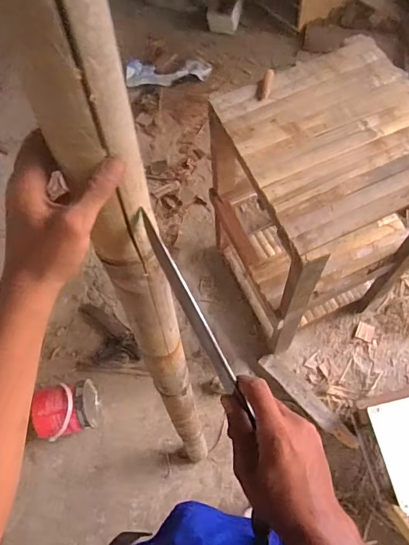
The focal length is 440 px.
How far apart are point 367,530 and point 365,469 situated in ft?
0.56

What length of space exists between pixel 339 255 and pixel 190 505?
81.7 centimetres

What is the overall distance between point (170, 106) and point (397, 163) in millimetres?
1236

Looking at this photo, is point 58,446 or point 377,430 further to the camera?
point 58,446

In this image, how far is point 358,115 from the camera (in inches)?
35.30

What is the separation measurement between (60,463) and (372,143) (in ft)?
4.18

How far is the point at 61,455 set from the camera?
54.97 inches

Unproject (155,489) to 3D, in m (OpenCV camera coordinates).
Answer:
(-0.146, 0.654, 1.326)

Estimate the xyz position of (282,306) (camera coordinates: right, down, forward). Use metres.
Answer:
(0.193, 0.084, 1.066)

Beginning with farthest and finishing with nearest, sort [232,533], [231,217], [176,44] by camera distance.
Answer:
1. [176,44]
2. [231,217]
3. [232,533]

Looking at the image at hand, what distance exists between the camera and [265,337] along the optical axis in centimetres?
145.1

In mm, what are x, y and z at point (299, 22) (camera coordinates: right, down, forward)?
(432, -1136, 1974)

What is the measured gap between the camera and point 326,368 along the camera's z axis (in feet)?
4.74

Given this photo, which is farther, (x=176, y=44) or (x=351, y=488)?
(x=176, y=44)

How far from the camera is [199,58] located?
6.311 feet

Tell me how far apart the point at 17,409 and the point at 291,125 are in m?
0.75

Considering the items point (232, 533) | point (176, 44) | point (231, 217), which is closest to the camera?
point (232, 533)

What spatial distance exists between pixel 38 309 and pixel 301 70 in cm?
85.0

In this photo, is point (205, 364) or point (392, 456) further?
point (205, 364)

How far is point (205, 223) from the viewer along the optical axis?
1659 millimetres

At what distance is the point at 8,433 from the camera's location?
340 mm

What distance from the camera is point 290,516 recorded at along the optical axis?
334 mm

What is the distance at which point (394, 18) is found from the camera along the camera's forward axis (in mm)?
1930
